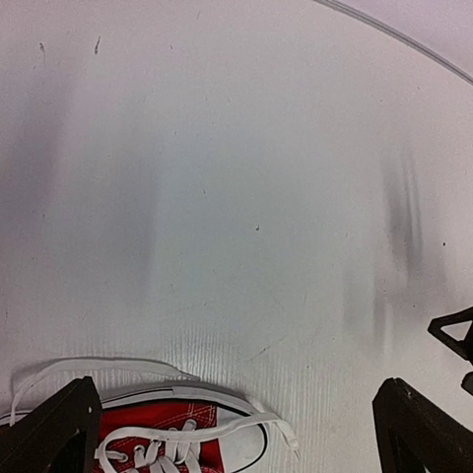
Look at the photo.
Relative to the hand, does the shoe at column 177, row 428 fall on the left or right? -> Pretty sure it's left.
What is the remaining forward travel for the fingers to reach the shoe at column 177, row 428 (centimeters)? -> It's 8.2 cm.
